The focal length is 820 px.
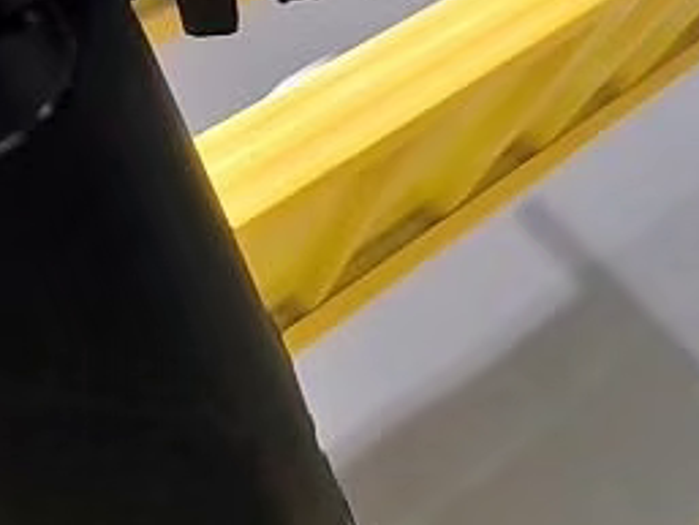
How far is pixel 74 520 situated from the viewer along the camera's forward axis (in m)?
0.072

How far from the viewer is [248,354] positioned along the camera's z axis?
7.5 centimetres

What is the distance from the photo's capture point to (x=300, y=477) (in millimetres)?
84

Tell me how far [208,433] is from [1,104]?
0.034m

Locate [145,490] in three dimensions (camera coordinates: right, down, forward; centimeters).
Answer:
(-1.8, 2.0, 7.2)

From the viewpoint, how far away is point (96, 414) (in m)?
0.067

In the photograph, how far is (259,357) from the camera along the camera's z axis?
7.6cm

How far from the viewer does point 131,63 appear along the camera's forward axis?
61 mm

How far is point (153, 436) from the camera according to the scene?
0.070 meters

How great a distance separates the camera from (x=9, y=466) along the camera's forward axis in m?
0.067

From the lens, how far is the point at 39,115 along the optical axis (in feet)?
0.180

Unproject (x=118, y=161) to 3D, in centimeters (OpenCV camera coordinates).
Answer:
(-1.8, -0.8, 6.1)

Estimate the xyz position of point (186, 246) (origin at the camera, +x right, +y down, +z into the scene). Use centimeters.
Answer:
(-1.3, -0.1, 6.7)
